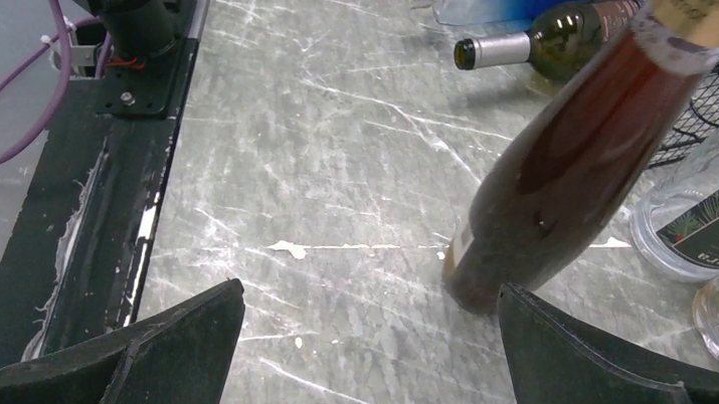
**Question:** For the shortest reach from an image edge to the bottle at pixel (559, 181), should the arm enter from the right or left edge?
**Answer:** right

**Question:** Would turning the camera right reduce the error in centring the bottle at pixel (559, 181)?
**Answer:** yes

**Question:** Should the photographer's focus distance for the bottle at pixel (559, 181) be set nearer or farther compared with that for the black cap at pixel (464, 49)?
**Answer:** nearer

